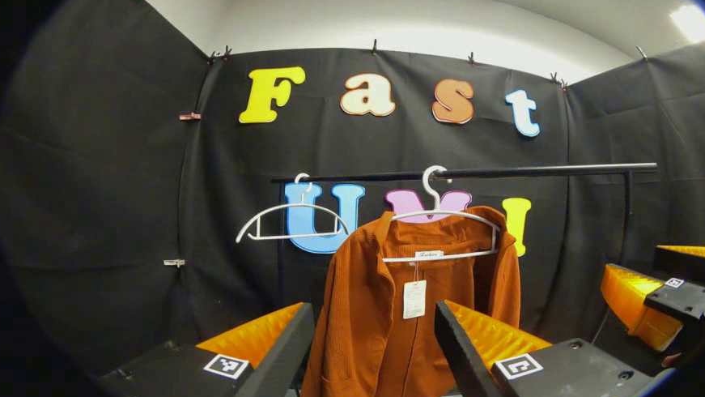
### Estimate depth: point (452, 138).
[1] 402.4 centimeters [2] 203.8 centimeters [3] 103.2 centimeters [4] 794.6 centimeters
[3]

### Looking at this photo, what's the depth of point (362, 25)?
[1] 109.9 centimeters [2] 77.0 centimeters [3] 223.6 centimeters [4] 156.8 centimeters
[1]

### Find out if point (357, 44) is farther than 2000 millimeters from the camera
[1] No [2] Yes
[1]

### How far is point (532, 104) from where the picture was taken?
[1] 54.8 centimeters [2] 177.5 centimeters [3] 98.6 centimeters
[3]

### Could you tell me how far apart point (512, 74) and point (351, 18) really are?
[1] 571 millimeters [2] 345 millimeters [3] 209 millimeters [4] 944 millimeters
[4]

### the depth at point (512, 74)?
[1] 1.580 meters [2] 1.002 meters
[2]

